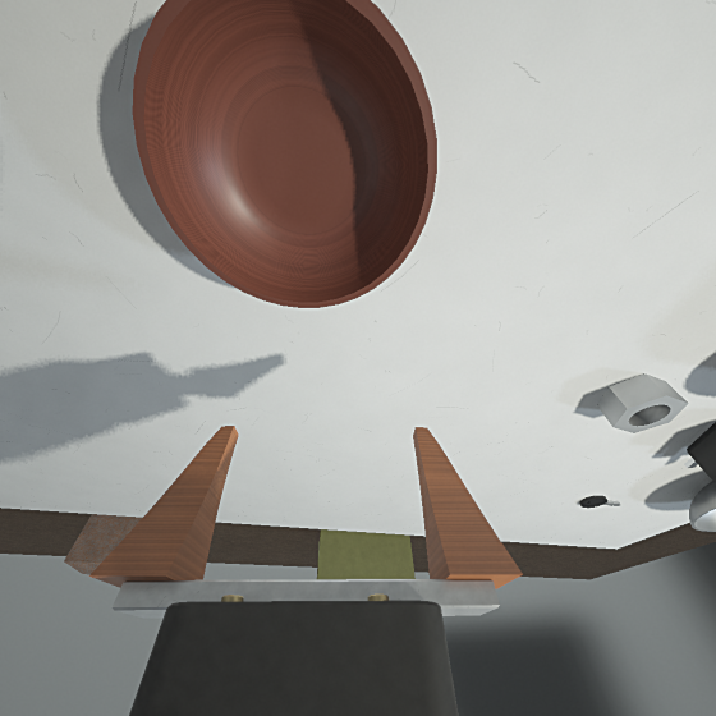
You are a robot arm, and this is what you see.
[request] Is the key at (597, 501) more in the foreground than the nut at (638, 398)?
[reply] no
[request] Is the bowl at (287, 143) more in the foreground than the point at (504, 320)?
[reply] yes
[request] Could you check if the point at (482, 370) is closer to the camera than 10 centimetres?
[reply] no
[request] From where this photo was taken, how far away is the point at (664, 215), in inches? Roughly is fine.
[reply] The depth of the point at (664, 215) is 5 inches.
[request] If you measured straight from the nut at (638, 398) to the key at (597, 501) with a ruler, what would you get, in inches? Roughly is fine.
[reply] The vector from the nut at (638, 398) to the key at (597, 501) has a length of 9 inches.
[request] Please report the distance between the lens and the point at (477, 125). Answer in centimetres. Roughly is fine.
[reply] In this image, the depth of the point at (477, 125) is roughly 11 centimetres.
